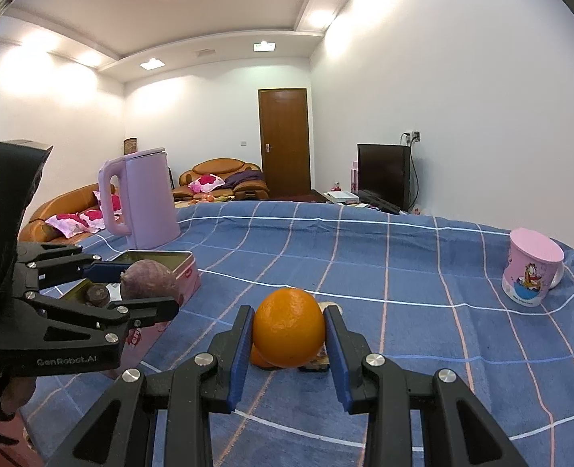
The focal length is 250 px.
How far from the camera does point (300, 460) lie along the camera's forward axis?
0.111m

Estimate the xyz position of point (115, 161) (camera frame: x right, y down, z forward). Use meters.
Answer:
(-0.351, -0.154, 0.401)

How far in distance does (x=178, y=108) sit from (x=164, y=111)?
0.286 metres

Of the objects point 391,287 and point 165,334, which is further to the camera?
point 391,287

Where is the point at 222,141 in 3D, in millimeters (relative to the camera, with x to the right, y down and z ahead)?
(-1150, -1656, 4094)

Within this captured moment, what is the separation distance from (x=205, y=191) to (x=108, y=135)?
2192 millimetres

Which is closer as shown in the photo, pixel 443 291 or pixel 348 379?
pixel 348 379

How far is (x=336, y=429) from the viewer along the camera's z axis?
0.132 metres

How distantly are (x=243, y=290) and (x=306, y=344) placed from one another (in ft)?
0.772

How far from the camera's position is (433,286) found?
0.296m

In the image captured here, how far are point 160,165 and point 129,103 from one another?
472.7 centimetres

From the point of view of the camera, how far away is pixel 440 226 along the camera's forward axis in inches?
14.61

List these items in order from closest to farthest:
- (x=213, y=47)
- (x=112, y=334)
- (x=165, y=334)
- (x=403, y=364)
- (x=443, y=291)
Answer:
(x=112, y=334) → (x=403, y=364) → (x=165, y=334) → (x=443, y=291) → (x=213, y=47)

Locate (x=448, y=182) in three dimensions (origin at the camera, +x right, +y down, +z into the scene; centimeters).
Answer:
(95.6, -31.7, 121.3)

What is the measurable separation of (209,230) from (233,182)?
3190mm

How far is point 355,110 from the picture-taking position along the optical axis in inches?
94.96

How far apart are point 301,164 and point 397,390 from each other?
15.216ft

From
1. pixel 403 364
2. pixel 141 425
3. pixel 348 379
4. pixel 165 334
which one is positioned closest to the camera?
pixel 141 425

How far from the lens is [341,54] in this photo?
94.96 inches

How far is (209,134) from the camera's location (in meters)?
4.013

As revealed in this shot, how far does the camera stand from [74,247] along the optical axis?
15.2 cm

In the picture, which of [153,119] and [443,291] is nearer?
[443,291]

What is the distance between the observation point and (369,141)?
2.211m
